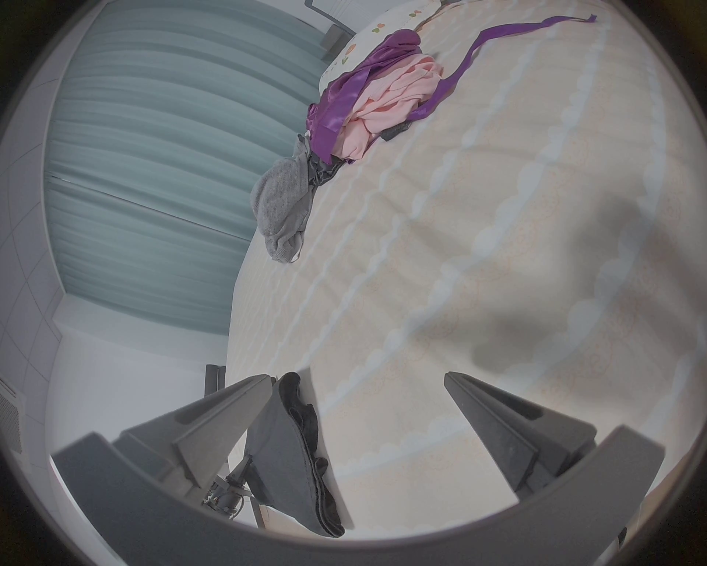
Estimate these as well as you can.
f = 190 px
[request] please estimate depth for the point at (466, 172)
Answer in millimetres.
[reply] 131 millimetres
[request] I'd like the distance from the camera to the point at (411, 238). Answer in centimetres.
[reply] 16.5 centimetres
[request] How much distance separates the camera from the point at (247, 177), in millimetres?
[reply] 1224 millimetres
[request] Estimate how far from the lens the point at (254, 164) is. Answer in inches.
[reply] 46.4 inches
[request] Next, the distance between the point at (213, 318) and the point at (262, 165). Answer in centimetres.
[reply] 194.3 centimetres
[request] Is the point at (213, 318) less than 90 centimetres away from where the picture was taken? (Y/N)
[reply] N
